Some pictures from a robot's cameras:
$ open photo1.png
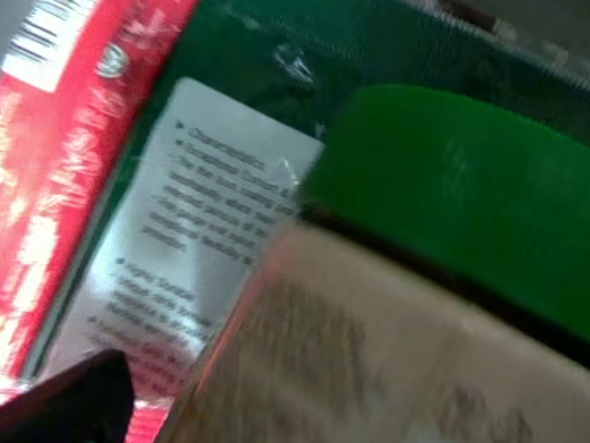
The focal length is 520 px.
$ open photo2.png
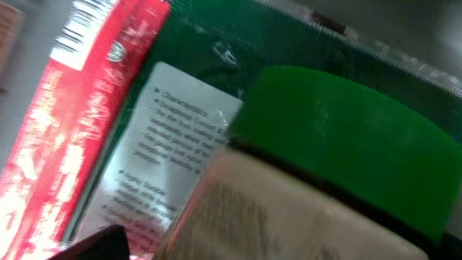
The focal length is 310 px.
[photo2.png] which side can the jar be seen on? right
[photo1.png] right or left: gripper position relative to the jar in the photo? left
